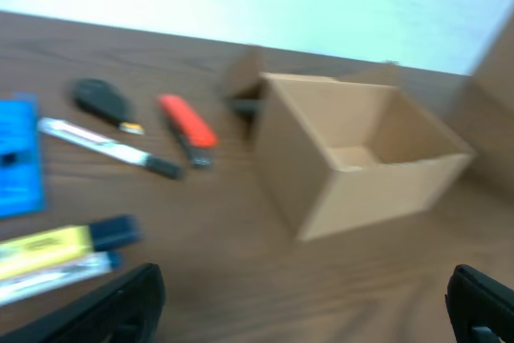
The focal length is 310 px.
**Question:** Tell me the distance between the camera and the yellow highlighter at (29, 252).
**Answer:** The camera is 20.1 cm from the yellow highlighter at (29, 252).

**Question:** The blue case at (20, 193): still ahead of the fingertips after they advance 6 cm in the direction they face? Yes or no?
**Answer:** yes

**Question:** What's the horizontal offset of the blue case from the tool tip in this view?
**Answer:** Just about 21.0 cm to the left.

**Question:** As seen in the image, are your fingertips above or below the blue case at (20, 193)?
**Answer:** The fingertips appear below the blue case at (20, 193) in the image.

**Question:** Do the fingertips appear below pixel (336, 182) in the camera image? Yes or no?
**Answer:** Yes.

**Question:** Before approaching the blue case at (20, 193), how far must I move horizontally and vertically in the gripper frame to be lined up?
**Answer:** The sideways and vertical offset from the gripper's axis to the blue case at (20, 193) is 21.0 cm to the left and 4.2 cm down.

